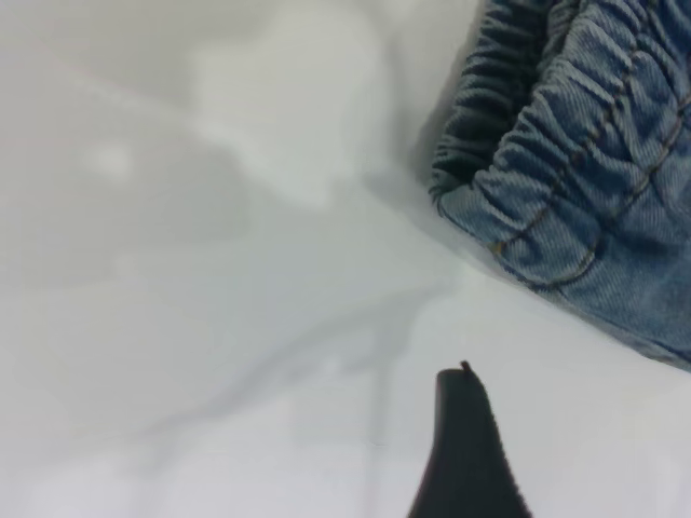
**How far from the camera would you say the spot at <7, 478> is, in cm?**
approximately 15.6 cm

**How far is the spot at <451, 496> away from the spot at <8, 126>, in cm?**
approximately 12.4 cm

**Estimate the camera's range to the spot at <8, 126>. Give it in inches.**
approximately 5.8 in

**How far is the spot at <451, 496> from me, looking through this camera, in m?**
approximately 0.085 m

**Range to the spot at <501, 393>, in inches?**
approximately 8.0 in

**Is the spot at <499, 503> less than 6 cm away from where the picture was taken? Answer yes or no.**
no

